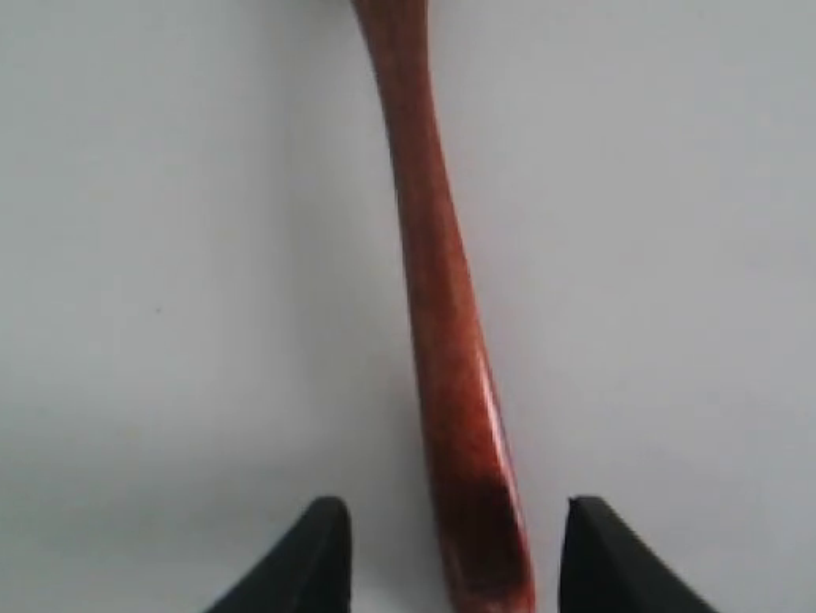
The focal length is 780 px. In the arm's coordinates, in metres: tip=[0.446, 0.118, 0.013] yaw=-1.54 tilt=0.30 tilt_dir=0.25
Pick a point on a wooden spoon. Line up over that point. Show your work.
Wooden spoon: pixel (479, 520)
Spot straight below the gripper: (464, 532)
Gap right in the image ≈ 0.003 m
Gap up in the image ≈ 0.002 m
Image right, in the arm's axes = (cos(yaw), sin(yaw)) = (cos(-1.54), sin(-1.54)) = (0.031, -1.000)
Image up, in the arm's axes = (-sin(yaw), cos(yaw)) = (1.000, 0.031)
Move = gap right * image right + gap up * image up = 0.003 * (0.031, -1.000) + 0.002 * (1.000, 0.031) = (0.002, -0.003) m
Target = tip + move = (0.446, 0.118) + (0.002, -0.003) = (0.448, 0.115) m
Distance to move = sqrt(0.002^2 + (-0.003)^2) = 0.004 m
Lined up to begin with (within 0.02 m)? 0.004 < 0.02, so yes
